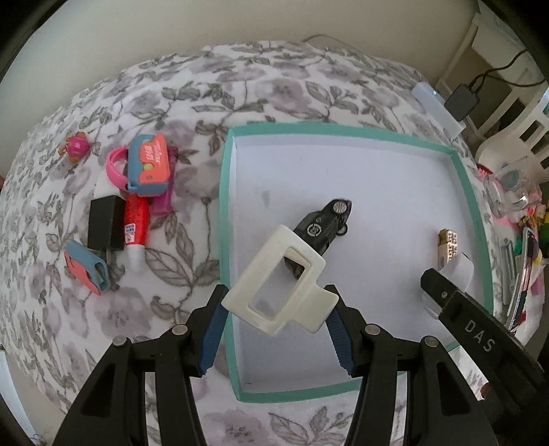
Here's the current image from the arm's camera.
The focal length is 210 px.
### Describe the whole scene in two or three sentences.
A black gripper reaches over a white tray with a teal rim, which sits on a cloth with a floral pattern. Several small colourful objects lie on the cloth to the left of the tray, and a few more items are inside it. More clutter, including clear and metallic things, is visible along the right edge.

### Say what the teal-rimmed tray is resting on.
The teal-rimmed tray is resting on a floral cloth.

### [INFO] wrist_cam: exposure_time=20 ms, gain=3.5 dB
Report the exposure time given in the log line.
20 ms

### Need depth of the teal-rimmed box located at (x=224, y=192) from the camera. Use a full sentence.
The distance from the camera to the teal-rimmed box located at (x=224, y=192) is 16.3 centimetres.

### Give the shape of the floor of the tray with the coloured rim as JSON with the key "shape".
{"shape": "rectangle"}

